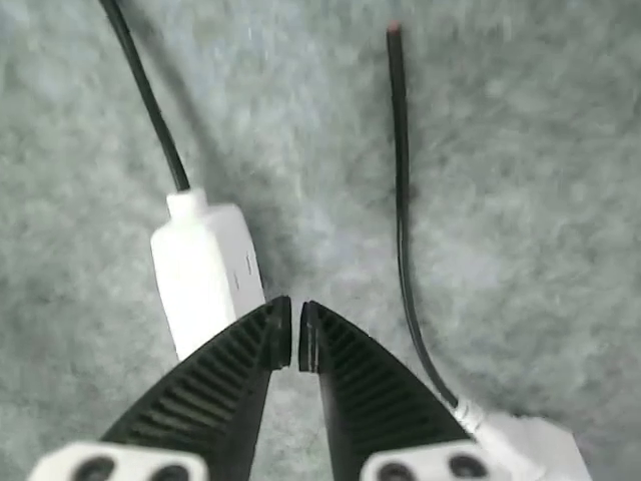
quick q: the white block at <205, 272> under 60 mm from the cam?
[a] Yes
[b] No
b

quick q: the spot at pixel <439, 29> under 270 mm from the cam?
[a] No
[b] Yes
b

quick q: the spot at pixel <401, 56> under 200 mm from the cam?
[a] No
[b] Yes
b

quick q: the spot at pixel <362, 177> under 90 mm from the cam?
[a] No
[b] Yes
a

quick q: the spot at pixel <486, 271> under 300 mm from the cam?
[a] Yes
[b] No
a

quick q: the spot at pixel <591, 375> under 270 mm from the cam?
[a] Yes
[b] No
a

